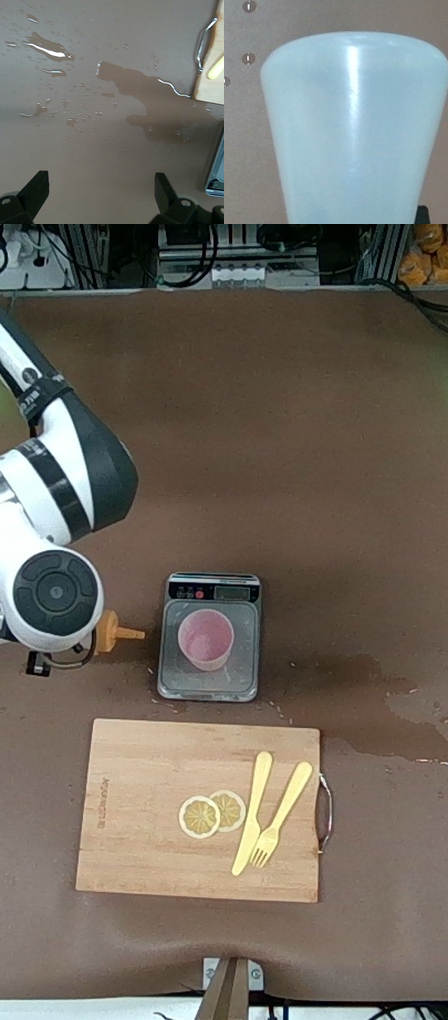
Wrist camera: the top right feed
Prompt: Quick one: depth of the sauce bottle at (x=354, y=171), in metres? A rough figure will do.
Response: 0.12 m

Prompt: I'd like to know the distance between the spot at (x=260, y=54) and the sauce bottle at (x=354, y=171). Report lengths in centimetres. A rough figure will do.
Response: 25 cm

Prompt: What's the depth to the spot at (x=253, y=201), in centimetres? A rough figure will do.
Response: 33 cm

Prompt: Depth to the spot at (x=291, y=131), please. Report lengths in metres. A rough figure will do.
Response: 0.13 m

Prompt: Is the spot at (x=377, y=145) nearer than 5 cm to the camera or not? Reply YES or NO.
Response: NO

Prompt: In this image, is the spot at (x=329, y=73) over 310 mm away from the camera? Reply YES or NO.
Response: NO

